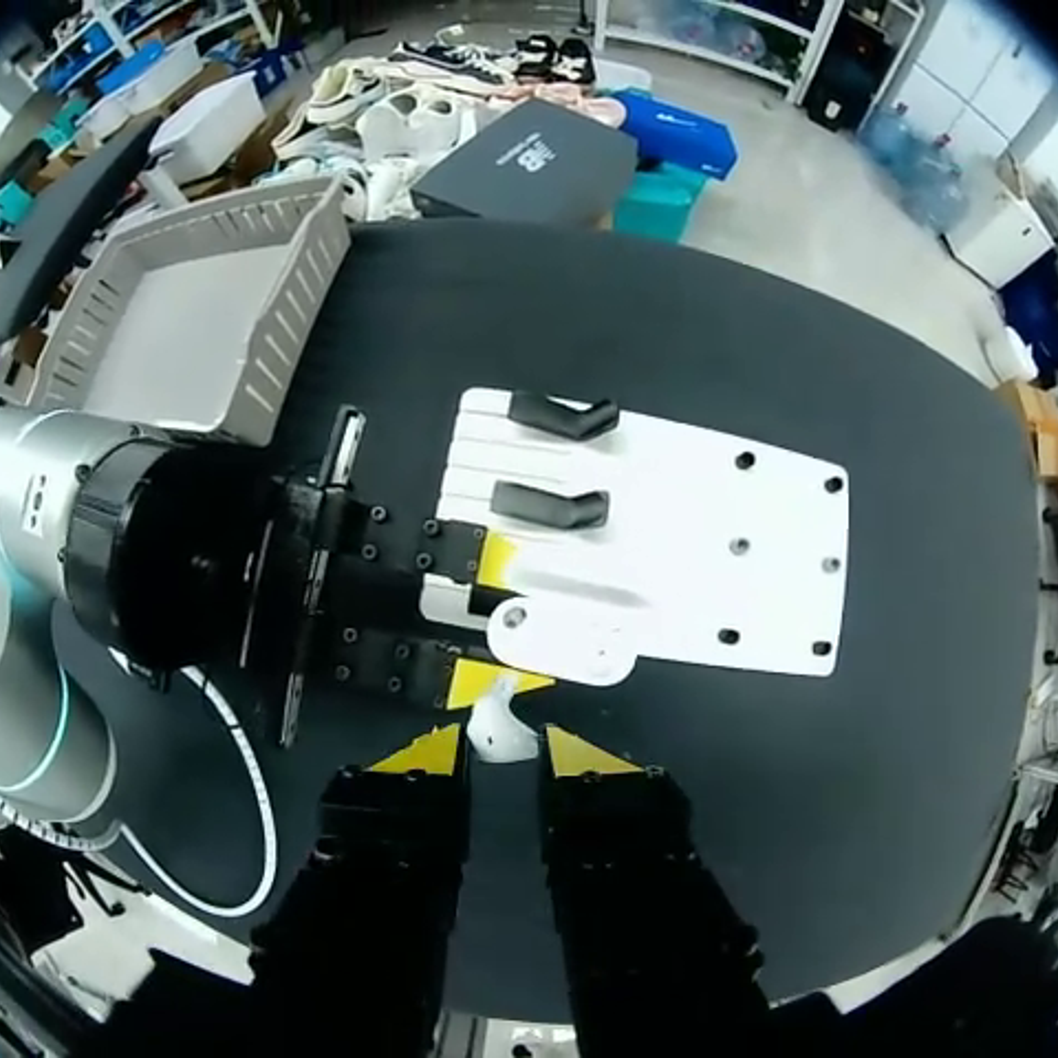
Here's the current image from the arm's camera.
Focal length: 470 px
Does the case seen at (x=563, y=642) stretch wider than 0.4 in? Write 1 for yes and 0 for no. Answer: 1
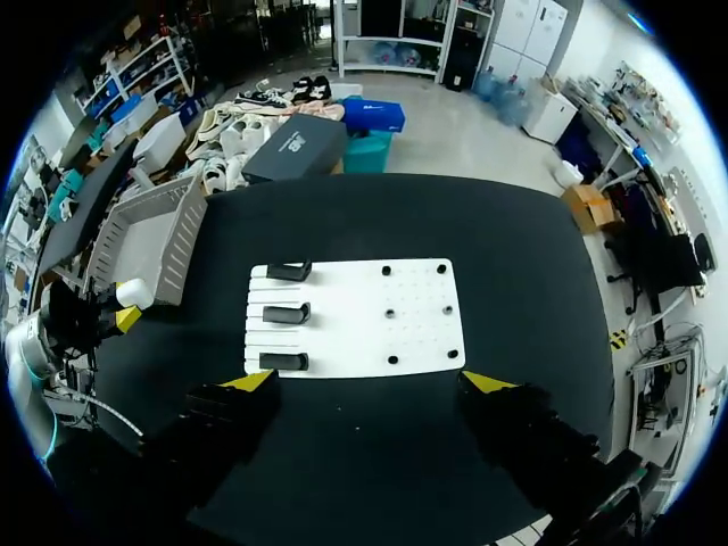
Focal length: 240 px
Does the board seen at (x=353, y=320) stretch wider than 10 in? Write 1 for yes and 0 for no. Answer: 0
